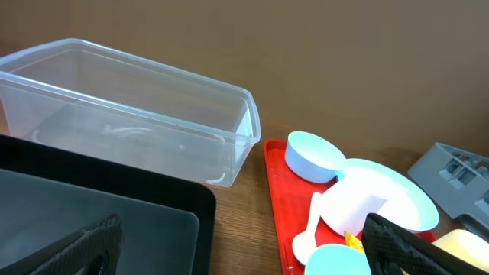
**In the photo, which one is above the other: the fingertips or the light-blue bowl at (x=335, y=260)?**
The fingertips appear above the light-blue bowl at (x=335, y=260) in the photo.

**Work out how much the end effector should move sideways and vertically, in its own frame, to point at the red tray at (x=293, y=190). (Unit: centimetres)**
The in-plane displacement from the gripper axis to the red tray at (x=293, y=190) amounts to 8.2 centimetres to the right and 19.2 centimetres down.

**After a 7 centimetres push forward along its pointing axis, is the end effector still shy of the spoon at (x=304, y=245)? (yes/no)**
Yes.

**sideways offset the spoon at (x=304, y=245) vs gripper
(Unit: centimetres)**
The lateral move that lines the hand up with the spoon at (x=304, y=245) is 7.7 centimetres to the right.

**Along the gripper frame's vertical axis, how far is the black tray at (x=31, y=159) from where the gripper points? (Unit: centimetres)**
For the arm to point straight at the black tray at (x=31, y=159), its up/down shift in the tool frame is 6.9 centimetres down.

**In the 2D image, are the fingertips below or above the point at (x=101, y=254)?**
The fingertips appear above the point at (x=101, y=254) in the 2D image.

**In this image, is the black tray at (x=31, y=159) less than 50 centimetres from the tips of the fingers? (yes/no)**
Yes.

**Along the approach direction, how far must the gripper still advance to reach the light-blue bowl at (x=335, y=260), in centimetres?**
Measured along the approach axis, the fingertips are short of the light-blue bowl at (x=335, y=260) by 11.5 centimetres.

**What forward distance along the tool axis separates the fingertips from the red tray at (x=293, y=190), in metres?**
Along where the gripper points, the separation between its tips and the red tray at (x=293, y=190) is 0.268 metres.

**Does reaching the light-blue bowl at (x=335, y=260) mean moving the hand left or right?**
The side of the gripper that the light-blue bowl at (x=335, y=260) is on is the right.

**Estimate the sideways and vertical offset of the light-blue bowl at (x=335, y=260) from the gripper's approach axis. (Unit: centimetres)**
The in-plane displacement from the gripper axis to the light-blue bowl at (x=335, y=260) amounts to 10.1 centimetres to the right and 16.9 centimetres down.

